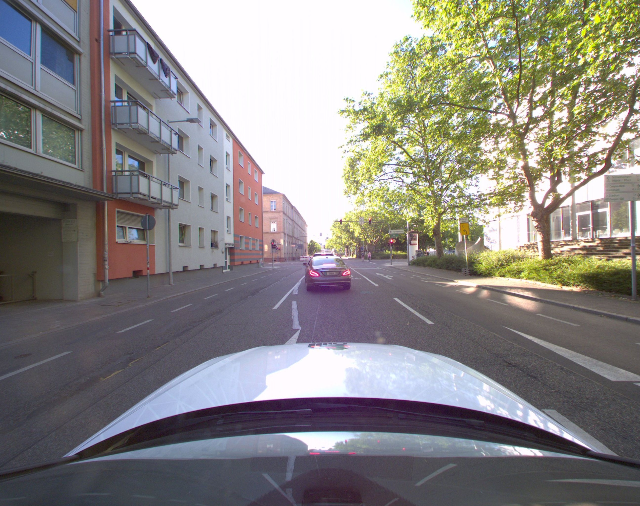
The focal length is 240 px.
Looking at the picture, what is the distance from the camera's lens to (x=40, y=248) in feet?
28.3

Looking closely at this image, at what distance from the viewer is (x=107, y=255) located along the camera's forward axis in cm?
908

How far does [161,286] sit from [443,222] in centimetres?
2380

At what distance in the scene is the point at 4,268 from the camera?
862cm

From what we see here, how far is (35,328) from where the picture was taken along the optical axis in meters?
5.53

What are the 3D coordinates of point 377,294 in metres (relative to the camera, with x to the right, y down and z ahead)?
(1.93, 1.55, 8.78)

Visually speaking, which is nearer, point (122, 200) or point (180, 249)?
point (122, 200)

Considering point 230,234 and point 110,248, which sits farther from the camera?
point 230,234

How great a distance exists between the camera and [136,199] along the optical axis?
9.65 meters

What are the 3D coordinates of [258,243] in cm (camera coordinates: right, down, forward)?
(-807, -100, 2946)

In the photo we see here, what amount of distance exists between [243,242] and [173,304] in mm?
17041

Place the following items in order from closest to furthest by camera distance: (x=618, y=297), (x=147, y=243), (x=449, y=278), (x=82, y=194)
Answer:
1. (x=618, y=297)
2. (x=82, y=194)
3. (x=147, y=243)
4. (x=449, y=278)

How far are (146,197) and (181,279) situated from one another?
5844 mm

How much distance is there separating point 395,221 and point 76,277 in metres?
48.0

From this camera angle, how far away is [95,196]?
806 cm

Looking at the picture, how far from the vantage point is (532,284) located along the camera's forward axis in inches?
385

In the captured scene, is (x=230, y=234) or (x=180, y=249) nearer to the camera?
(x=180, y=249)

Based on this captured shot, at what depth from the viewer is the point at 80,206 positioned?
8483mm

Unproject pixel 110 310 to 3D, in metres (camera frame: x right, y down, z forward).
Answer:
(-6.49, 1.77, 7.24)

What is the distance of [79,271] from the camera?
8.40 meters

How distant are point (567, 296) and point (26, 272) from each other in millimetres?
18439

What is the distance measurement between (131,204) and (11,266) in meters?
4.25

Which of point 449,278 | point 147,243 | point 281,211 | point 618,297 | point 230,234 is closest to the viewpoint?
point 618,297
